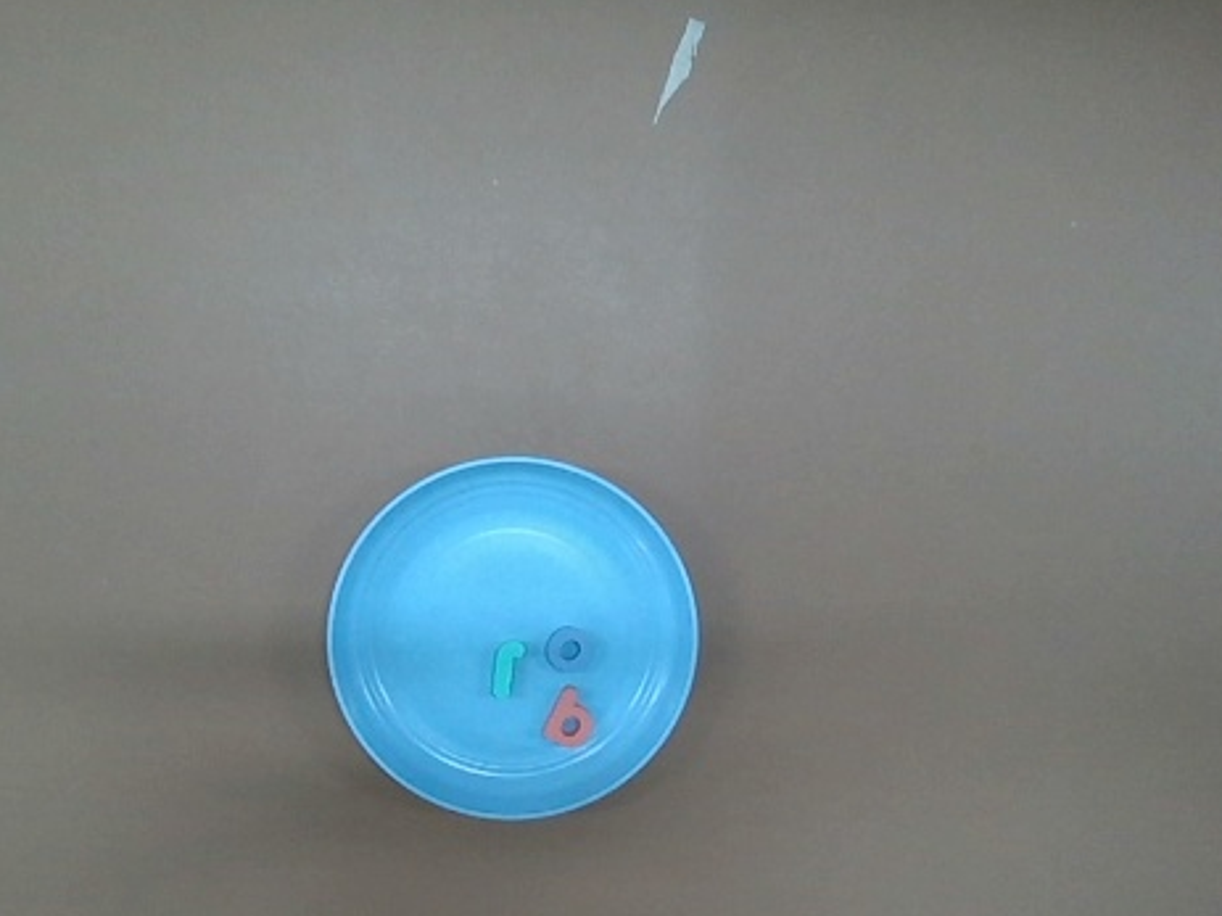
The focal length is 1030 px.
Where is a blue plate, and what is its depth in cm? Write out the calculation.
Location: (510, 632)
Opposite edges: (328, 637), (698, 637)
Size in pixels = 698 - 328 = 370 px
Actual size ~ 19.8 cm
Depth = focal length * actual size / size in pixels = 1030 * 19.8 / 370 = 55.1 cm
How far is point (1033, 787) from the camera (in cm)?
59.7
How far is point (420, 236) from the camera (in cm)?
53.4
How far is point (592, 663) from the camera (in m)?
0.569
